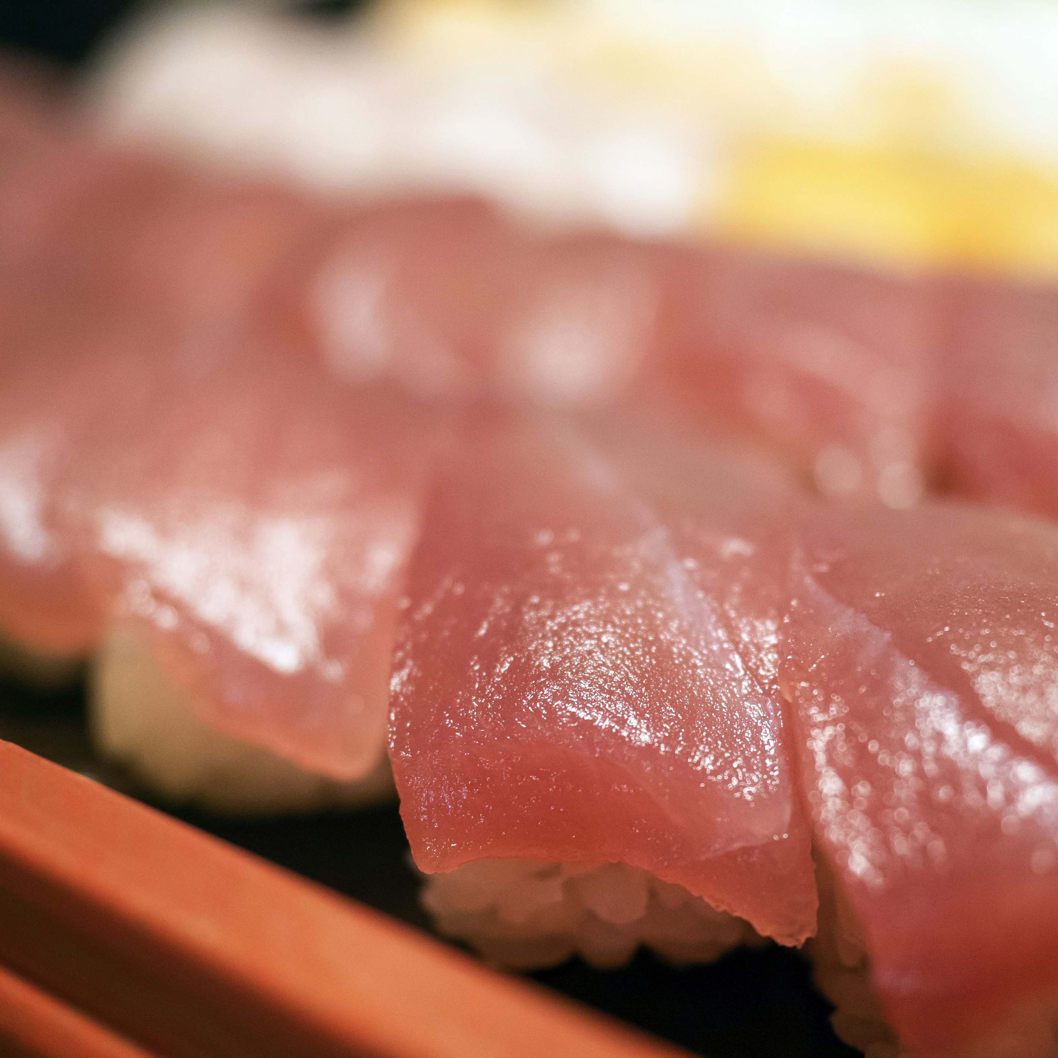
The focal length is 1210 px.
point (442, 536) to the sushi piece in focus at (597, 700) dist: 0.021 metres
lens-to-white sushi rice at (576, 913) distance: 0.092 metres
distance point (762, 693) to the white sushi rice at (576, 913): 0.024 metres
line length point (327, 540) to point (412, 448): 0.012 metres
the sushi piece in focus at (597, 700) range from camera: 0.084 metres
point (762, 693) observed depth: 0.085 metres
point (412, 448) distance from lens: 0.106 metres
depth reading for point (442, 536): 0.096 metres
